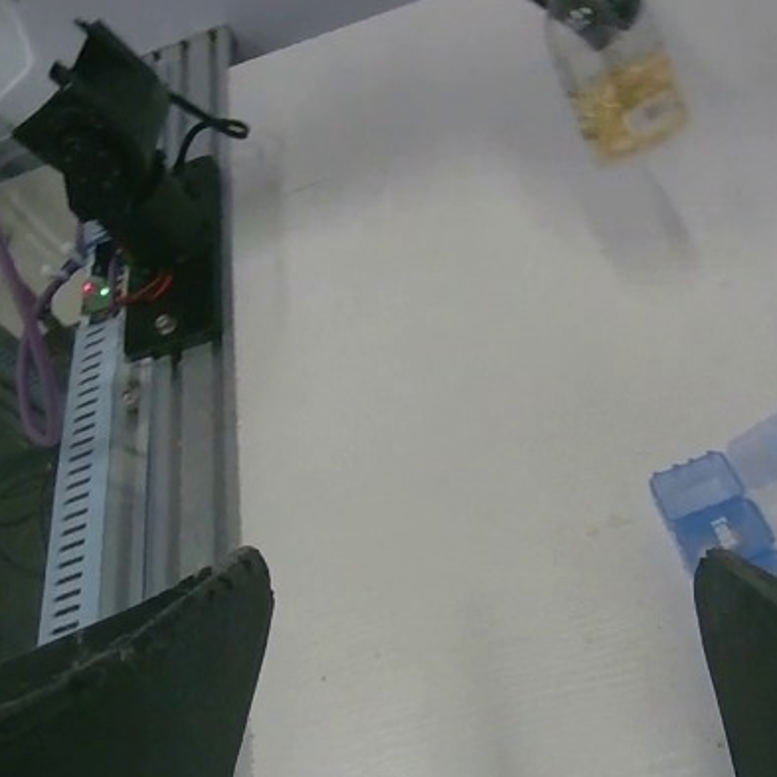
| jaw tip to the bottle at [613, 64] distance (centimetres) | 27.8 |
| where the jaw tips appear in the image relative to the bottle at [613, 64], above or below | below |
